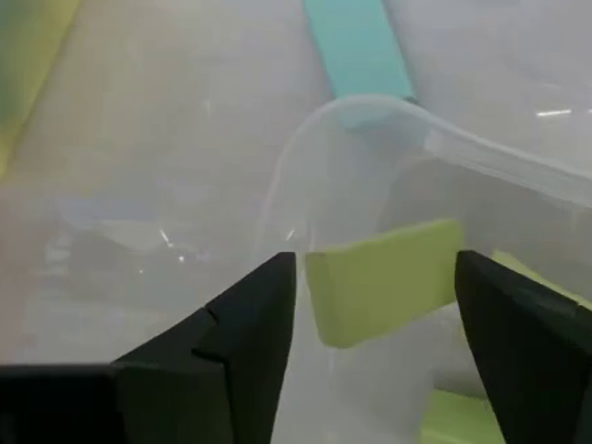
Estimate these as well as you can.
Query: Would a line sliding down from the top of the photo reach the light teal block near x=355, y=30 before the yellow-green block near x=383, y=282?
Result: Yes.
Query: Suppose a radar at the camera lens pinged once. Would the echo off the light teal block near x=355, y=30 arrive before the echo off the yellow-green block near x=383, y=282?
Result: No.
